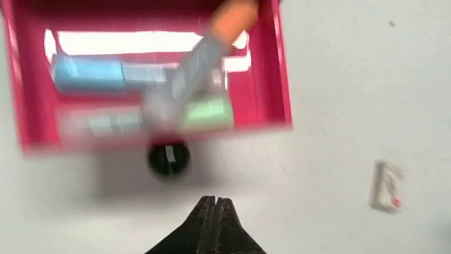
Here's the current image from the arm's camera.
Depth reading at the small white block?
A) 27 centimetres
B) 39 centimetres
B
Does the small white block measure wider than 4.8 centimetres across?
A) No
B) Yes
A
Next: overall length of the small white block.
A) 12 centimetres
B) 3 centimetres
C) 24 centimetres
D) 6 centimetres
D
